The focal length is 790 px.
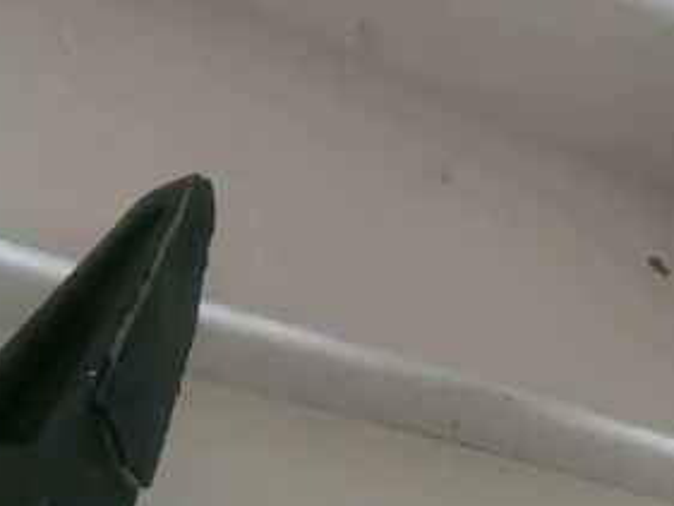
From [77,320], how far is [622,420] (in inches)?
5.00

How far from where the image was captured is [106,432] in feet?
0.298

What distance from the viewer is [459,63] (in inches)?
9.94

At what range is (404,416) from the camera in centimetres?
17.1

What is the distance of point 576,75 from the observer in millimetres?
253

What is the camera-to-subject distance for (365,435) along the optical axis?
168 mm

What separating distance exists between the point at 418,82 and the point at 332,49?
0.030 meters

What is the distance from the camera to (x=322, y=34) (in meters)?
0.250

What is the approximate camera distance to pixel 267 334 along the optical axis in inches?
6.40

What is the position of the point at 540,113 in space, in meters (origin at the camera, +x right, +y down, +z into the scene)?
(0.070, -0.047, 0.259)

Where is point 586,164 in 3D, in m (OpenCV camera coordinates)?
(0.087, -0.031, 0.263)

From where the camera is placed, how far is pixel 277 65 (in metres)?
0.236

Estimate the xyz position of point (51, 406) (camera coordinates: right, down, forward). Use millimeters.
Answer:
(-30, 16, 89)

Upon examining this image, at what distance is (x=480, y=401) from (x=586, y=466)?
3.2 centimetres

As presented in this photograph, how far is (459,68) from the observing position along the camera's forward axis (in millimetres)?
253

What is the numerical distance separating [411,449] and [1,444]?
3.97 inches
